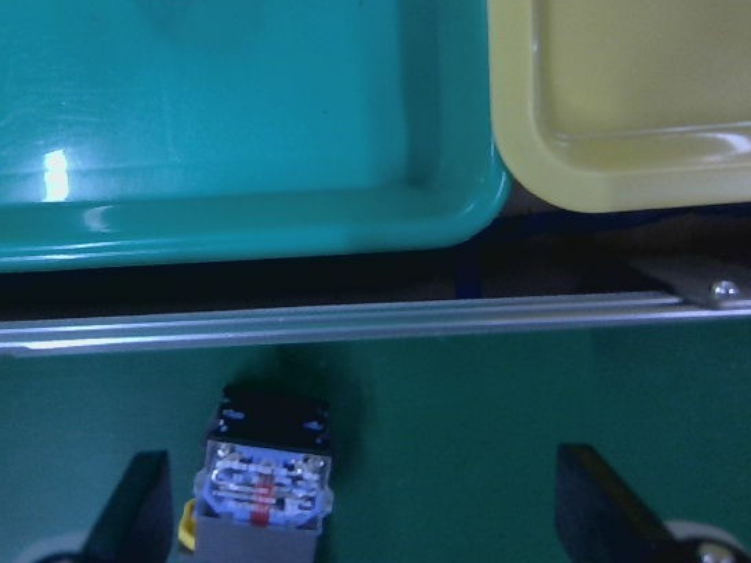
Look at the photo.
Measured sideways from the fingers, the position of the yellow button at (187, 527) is 49 mm to the left.
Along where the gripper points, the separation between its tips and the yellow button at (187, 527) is 27 mm.
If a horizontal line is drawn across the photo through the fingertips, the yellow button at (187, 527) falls below it.
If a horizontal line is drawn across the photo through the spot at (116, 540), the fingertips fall above it.
